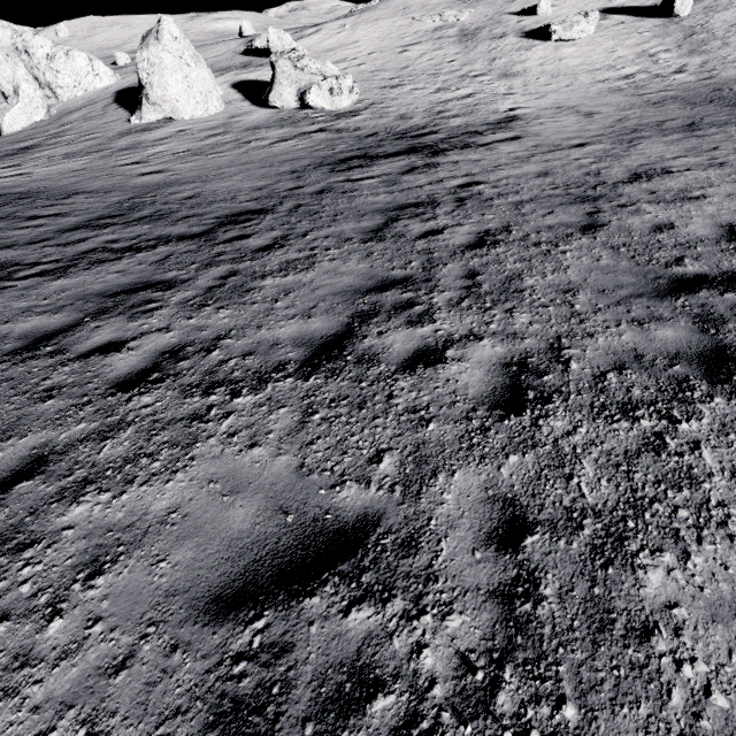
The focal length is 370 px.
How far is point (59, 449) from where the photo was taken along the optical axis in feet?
11.3

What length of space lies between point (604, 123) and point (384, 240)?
570 inches

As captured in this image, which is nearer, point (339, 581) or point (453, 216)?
point (339, 581)

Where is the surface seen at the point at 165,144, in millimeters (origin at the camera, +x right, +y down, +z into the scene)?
(-10325, -11377, 18719)

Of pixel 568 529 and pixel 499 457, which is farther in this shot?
pixel 499 457

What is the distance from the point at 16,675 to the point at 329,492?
204cm

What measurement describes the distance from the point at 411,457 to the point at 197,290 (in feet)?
15.7

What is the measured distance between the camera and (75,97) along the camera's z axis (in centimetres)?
3641

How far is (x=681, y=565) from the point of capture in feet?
7.61

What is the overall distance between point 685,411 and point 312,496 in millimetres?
3370

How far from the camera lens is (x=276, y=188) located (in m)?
11.3

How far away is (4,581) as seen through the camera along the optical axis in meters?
2.53

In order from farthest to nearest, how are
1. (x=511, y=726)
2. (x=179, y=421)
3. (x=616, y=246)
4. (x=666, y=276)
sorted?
(x=616, y=246)
(x=666, y=276)
(x=179, y=421)
(x=511, y=726)

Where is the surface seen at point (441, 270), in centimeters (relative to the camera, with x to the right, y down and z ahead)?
(118, -157, 596)

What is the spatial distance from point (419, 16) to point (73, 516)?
4986 centimetres

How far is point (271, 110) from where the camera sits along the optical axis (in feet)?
73.8

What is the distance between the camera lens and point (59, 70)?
115ft

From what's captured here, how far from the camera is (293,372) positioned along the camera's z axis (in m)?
4.13

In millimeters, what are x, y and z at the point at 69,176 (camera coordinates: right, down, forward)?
(-12354, -7927, 15234)

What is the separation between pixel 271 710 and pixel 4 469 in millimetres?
3217

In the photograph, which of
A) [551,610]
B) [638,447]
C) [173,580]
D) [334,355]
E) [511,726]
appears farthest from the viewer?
[334,355]

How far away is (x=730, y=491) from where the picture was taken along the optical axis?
2.68 meters

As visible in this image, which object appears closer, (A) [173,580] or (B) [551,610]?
(B) [551,610]
